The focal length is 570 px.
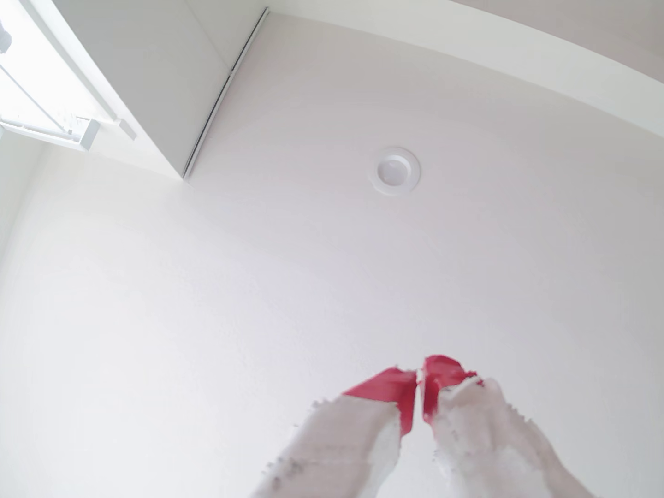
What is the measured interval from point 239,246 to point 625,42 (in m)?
0.519

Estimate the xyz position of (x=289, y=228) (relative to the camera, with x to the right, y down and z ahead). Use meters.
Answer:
(-0.045, -0.022, 0.609)

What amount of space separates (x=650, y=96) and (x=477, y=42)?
223mm

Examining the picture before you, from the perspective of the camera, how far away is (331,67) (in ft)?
2.165

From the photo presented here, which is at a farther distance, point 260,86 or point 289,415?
point 260,86

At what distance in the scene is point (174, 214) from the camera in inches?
24.64

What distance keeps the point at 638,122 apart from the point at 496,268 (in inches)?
11.07

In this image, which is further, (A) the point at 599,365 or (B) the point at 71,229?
(B) the point at 71,229

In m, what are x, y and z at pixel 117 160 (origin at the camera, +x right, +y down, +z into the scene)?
(-0.267, -0.111, 0.648)

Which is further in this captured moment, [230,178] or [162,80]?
[230,178]

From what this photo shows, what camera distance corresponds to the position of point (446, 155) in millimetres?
618

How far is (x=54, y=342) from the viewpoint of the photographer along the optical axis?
60.1cm

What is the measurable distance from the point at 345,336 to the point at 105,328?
27.7 cm

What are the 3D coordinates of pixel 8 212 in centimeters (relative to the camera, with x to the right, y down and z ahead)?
(-44.0, -5.1, 63.6)

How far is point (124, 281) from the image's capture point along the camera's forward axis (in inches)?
24.04

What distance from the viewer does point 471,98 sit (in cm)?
63.5

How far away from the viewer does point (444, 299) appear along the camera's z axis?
1.891 ft

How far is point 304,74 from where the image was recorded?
66.0 centimetres

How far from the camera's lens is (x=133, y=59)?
1.532 ft

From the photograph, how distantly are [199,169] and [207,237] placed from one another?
3.30 inches

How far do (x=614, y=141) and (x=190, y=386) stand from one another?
56.8 centimetres
